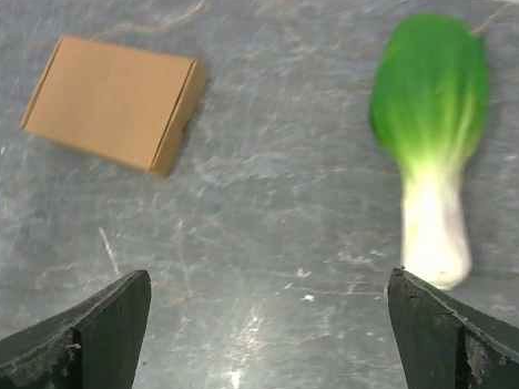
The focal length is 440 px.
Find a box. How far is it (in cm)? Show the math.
Pixel: (114, 102)
Edge pixels: (96, 155), (131, 48)
Size in pixels = √((131 - 96)² + (155 - 48)²) = 113 px
True size ≈ 13.1 cm
Distance = focal length · true size / size in pixels = 440 · 13.1 / 113 = 51.0 cm
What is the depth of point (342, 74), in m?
0.46
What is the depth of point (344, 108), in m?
0.45
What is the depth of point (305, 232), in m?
0.43
